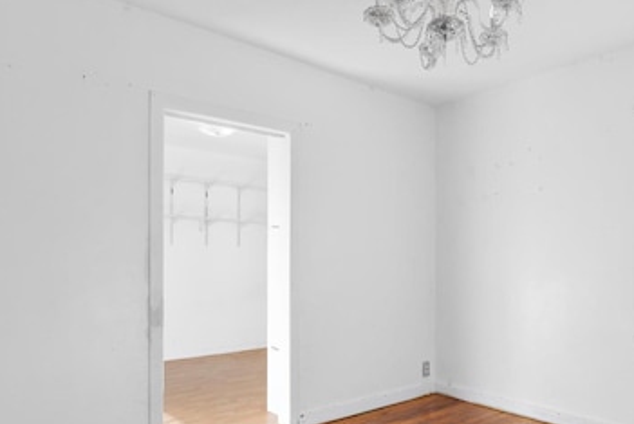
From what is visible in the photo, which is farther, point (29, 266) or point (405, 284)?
point (405, 284)

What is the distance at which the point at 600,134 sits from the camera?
3.43 m

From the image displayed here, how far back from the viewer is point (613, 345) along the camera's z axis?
3208 millimetres

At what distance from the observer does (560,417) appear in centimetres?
346

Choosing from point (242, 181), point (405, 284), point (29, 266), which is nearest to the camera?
point (29, 266)

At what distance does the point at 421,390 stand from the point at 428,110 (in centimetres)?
261

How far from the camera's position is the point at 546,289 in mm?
3708

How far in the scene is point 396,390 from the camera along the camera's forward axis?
4340 millimetres

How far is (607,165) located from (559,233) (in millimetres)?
611

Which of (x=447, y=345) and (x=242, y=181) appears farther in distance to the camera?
(x=242, y=181)

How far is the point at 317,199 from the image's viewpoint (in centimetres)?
412

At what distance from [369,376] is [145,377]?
1.77 meters

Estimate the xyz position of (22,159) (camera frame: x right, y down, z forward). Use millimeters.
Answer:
(-1474, -247, 3055)

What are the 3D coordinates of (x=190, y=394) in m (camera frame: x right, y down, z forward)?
(-1.14, 1.73, 5.00)

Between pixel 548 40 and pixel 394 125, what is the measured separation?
1.57 meters

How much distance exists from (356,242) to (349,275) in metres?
0.28

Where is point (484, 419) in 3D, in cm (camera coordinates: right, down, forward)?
(131, 163, 374)

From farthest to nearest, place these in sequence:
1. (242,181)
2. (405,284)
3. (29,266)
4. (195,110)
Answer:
(242,181) > (405,284) > (195,110) > (29,266)

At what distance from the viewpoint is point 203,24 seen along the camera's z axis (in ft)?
11.8

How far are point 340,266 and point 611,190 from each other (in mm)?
2125

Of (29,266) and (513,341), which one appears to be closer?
(29,266)

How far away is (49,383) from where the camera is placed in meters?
3.00

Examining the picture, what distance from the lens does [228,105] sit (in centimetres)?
374
